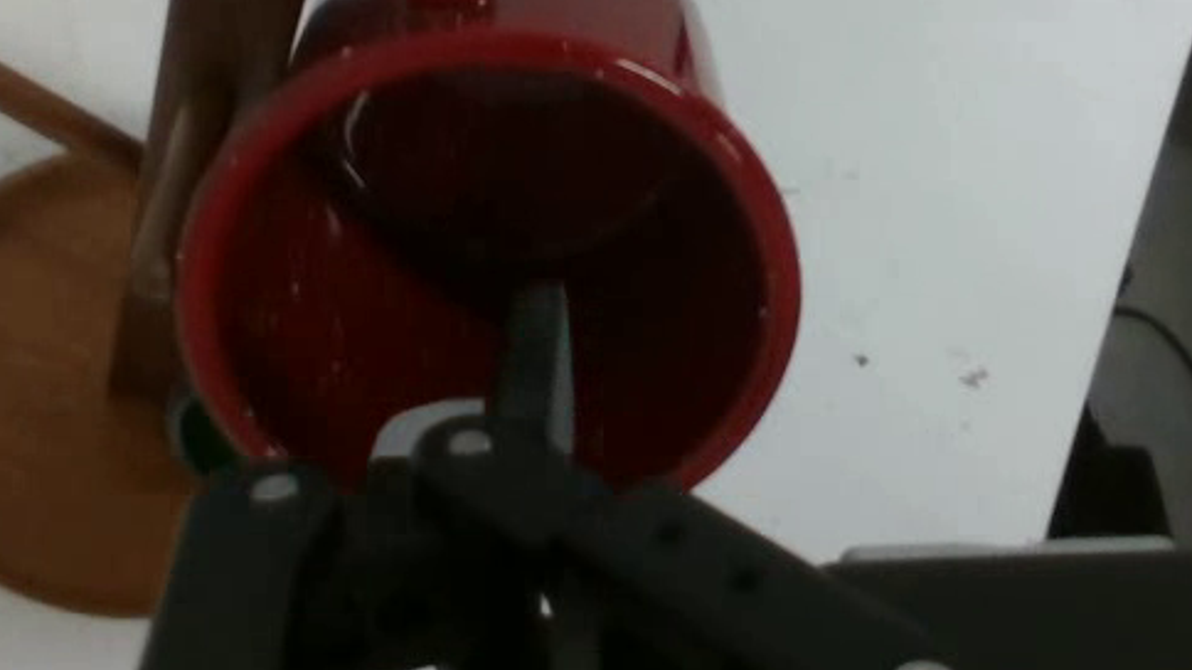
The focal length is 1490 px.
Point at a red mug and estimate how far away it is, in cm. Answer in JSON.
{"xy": [491, 121], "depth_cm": 29.8}
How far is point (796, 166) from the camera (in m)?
0.567
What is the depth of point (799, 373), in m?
0.525
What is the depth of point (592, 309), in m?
0.300
